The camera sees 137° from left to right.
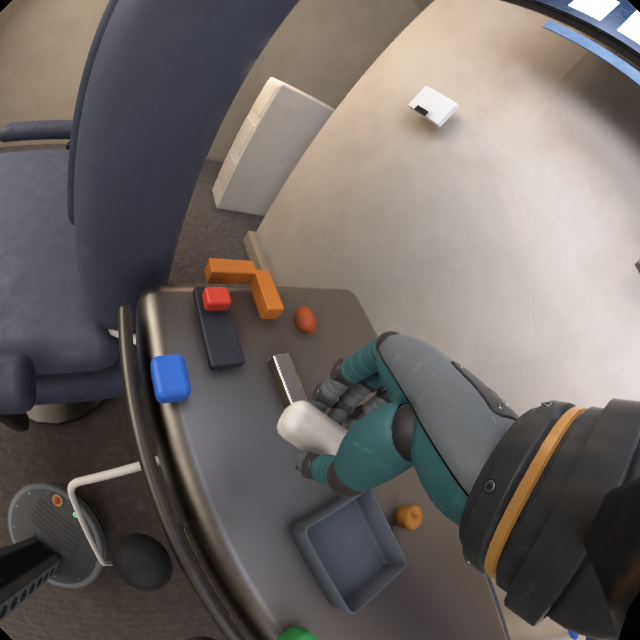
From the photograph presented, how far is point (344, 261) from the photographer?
57.57 inches

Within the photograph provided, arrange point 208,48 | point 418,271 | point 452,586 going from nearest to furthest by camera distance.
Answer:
point 208,48 < point 452,586 < point 418,271

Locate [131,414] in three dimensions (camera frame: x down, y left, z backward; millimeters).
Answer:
(106, 211, -235)

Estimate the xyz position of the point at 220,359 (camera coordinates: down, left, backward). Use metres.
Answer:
(0.051, 0.128, -0.326)

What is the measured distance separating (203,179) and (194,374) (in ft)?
9.368

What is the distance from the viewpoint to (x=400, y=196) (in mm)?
1161

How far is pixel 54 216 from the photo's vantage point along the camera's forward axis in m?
0.482

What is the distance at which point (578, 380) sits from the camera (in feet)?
2.035

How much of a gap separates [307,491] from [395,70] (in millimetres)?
1903

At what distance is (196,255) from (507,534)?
212.0cm

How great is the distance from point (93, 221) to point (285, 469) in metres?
0.431

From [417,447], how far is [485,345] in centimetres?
104.4

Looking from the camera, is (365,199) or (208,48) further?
(365,199)

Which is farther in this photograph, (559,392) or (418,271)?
(418,271)

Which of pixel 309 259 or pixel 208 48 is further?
pixel 309 259

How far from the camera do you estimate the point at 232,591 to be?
184mm

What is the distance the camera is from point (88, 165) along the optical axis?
20.3 centimetres

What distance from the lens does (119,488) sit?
80.6 centimetres

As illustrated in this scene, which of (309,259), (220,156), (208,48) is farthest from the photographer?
(220,156)

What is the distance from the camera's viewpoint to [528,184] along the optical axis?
71.1 centimetres

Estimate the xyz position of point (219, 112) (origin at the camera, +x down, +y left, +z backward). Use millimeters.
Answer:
(-261, 126, -249)

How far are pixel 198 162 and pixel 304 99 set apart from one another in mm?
2011

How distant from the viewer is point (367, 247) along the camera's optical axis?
4.385 feet
